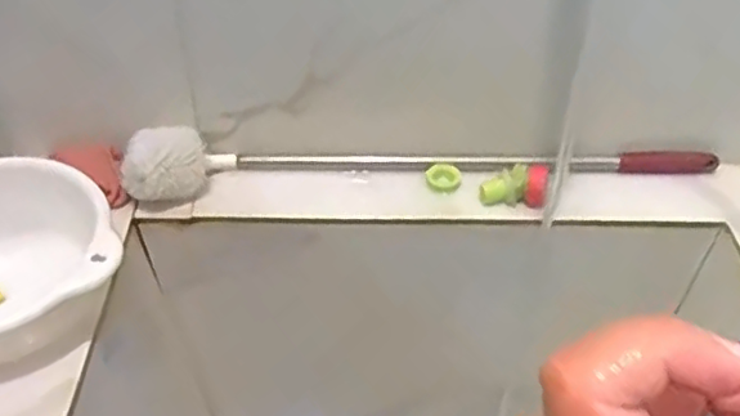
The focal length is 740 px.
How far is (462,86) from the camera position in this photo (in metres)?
0.752

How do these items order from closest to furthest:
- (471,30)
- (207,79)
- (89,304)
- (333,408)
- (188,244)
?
1. (89,304)
2. (471,30)
3. (188,244)
4. (207,79)
5. (333,408)

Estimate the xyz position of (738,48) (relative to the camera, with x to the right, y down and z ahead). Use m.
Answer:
(0.359, -0.156, 0.729)

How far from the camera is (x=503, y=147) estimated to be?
2.572ft

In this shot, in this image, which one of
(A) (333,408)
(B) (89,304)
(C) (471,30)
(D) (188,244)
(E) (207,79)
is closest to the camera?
(B) (89,304)

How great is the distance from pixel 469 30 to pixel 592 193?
0.230m

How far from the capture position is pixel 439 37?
71.8cm

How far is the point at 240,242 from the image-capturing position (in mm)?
787

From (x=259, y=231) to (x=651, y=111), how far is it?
0.424 metres

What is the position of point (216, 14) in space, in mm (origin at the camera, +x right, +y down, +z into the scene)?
(-168, -211, 803)

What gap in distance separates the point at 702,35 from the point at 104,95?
0.629 meters

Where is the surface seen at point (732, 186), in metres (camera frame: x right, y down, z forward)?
(0.381, -0.023, 0.784)

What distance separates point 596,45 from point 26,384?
60.6cm

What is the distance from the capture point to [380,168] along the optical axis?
79.9 cm

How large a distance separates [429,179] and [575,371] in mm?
606

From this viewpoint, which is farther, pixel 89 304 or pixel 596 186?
pixel 596 186

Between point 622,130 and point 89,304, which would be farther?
point 622,130

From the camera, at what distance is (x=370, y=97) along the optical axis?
0.756 m

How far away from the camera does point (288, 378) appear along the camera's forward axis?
119.1cm

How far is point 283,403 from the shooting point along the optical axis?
47.50 inches

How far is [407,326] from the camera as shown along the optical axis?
1.205 meters

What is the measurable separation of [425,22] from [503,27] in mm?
77

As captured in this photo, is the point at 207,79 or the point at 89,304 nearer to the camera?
the point at 89,304
